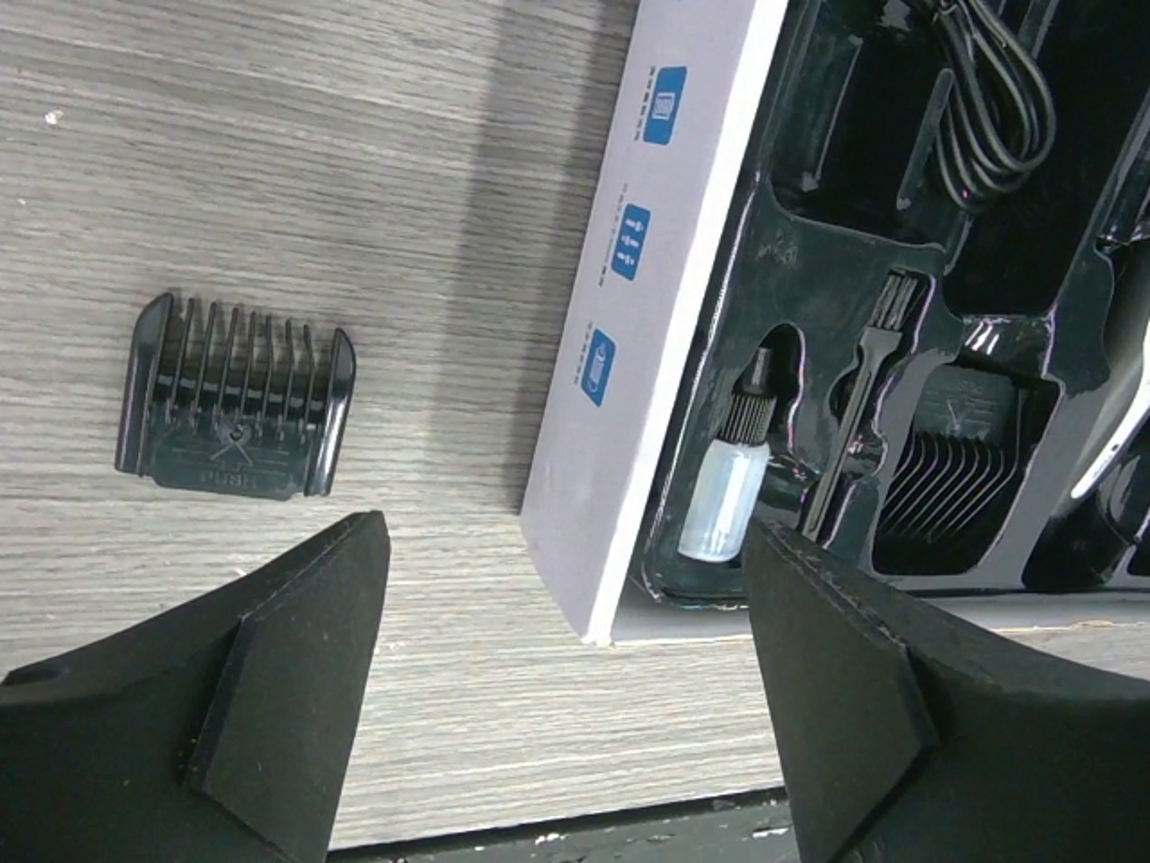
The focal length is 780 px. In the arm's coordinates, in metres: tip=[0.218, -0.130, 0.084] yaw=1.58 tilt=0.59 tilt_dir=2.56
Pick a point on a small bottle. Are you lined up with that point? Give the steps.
Small bottle: pixel (732, 468)
Spot straight below the gripper: (470, 406)
Gap right in the image ≈ 0.049 m
Gap up in the image ≈ -0.003 m
Image right, in the arm's axes = (cos(yaw), sin(yaw)) = (cos(1.58), sin(1.58)) = (-0.009, 1.000)
Image up, in the arm's axes = (-sin(yaw), cos(yaw)) = (-1.000, -0.009)
Move = gap right × image right + gap up × image up = 0.049 × (-0.009, 1.000) + (-0.003) × (-1.000, -0.009) = (0.003, 0.049) m
New position = tip + move = (0.218, -0.130) + (0.003, 0.049) = (0.221, -0.081) m
Distance to move = √(0.003² + 0.049²) = 0.049 m
Lined up (within 0.02 m)? 0.049 ≥ 0.02, so no
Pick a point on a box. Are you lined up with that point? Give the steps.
Box: pixel (653, 355)
Spot straight below the gripper: (470, 406)
Gap right in the image ≈ 0.025 m
Gap up in the image ≈ 0.028 m
Image right, in the arm's axes = (cos(yaw), sin(yaw)) = (cos(1.58), sin(1.58)) = (-0.009, 1.000)
Image up, in the arm's axes = (-sin(yaw), cos(yaw)) = (-1.000, -0.009)
Move = gap right × image right + gap up × image up = 0.025 × (-0.009, 1.000) + 0.028 × (-1.000, -0.009) = (-0.028, 0.025) m
New position = tip + move = (0.218, -0.130) + (-0.028, 0.025) = (0.190, -0.105) m
Distance to move = √((-0.028)² + 0.025²) = 0.038 m
Lined up (within 0.02 m)? 0.038 ≥ 0.02, so no
